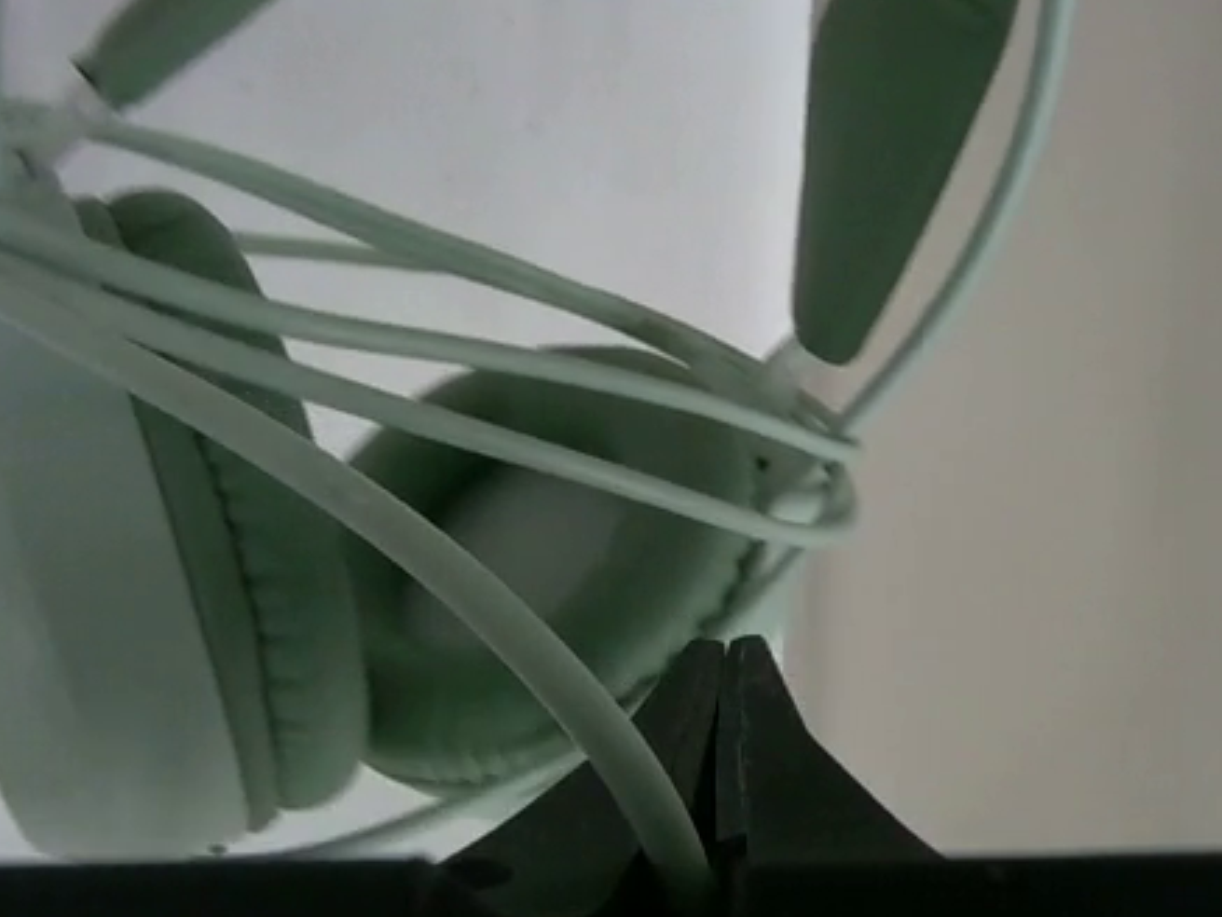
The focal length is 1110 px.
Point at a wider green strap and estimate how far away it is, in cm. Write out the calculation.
Pixel: (913, 32)
Edges: (815, 50), (975, 116)
Apparent size = sqrt((975 - 815)^2 + (116 - 50)^2) = 173 px
True size ≈ 3.2 cm
Distance from the camera = focal length * true size / apparent size = 1110 * 3.2 / 173 = 20.5 cm
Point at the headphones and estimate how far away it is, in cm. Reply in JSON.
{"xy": [174, 591], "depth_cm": 15.2}
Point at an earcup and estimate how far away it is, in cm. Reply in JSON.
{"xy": [454, 722], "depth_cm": 19.1}
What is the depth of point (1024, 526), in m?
0.637
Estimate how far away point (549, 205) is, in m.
0.512
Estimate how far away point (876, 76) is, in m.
0.194
